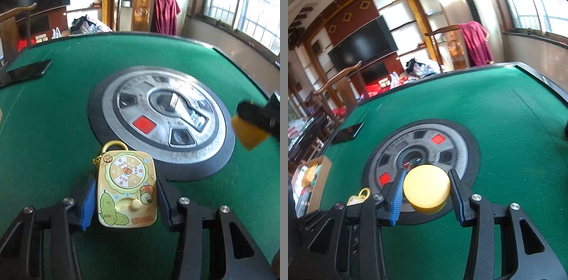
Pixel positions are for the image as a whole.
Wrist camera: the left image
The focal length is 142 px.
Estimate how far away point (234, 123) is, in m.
0.115
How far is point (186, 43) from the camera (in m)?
0.430
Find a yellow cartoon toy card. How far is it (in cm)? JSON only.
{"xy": [126, 188], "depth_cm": 9.9}
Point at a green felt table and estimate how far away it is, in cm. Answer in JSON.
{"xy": [46, 123], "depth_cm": 16.5}
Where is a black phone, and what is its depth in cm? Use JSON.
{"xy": [23, 73], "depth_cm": 23.5}
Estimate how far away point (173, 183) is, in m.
0.130
